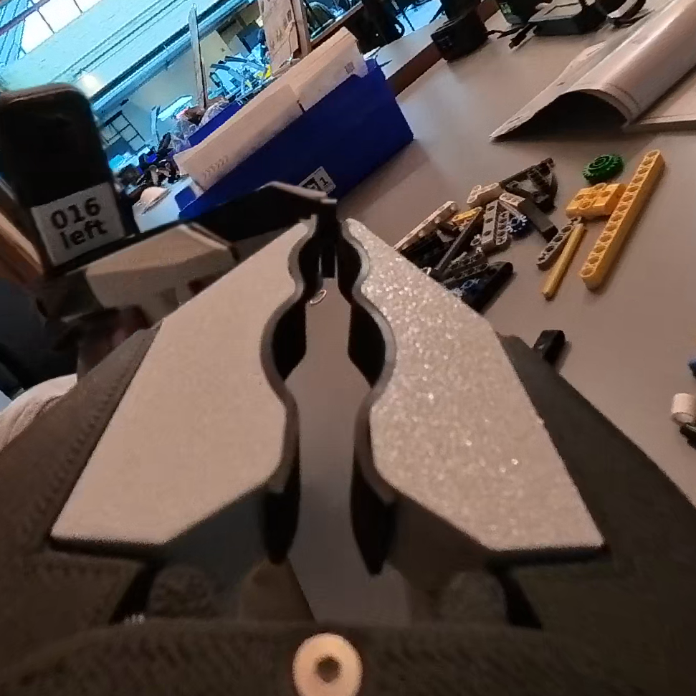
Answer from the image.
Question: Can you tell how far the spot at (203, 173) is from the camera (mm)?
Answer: Approx. 588 millimeters.

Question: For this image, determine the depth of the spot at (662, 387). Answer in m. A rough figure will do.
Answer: Approx. 0.21 meters.

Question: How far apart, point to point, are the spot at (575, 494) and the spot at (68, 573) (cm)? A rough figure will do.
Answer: Approx. 6 centimeters.

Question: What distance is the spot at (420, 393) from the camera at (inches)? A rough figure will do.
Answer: Approx. 3 inches.

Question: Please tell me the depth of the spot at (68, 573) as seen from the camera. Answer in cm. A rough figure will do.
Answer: Approx. 6 centimeters.

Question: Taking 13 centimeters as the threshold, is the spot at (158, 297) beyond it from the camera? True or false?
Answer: True.

